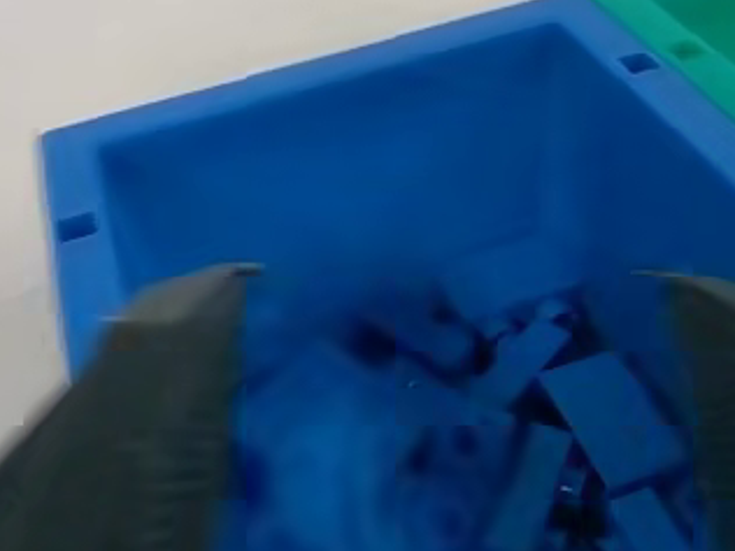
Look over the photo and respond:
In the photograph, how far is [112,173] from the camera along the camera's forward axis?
18.9 cm

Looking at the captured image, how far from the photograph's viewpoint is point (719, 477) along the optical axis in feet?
0.288

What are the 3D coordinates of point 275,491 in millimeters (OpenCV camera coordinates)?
(-19, 45, 191)

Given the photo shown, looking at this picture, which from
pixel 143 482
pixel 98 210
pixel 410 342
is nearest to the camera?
pixel 143 482

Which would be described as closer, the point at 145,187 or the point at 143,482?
the point at 143,482

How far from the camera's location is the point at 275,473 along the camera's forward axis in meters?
0.194

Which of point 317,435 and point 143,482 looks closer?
point 143,482

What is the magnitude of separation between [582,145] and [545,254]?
35mm

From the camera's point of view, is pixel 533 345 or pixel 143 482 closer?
pixel 143 482

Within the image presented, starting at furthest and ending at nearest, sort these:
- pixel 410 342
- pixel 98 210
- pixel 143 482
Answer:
pixel 410 342, pixel 98 210, pixel 143 482

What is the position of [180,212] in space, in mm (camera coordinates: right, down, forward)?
(-41, -14, 202)

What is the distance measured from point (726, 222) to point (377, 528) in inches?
3.53

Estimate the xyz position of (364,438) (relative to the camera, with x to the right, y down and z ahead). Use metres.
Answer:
(-0.001, 0.035, 0.201)

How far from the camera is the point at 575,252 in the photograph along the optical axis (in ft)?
0.755

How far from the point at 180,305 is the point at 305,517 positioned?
10.8cm

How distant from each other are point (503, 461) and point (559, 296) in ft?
0.174

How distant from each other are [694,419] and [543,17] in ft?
0.420

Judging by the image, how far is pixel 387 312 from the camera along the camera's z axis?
9.03 inches

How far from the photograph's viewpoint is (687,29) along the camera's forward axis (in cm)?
19.7

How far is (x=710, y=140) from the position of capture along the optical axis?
0.167 m

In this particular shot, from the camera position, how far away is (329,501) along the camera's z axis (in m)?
0.190

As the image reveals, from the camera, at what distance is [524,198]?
0.230 meters

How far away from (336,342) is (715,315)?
0.461 feet
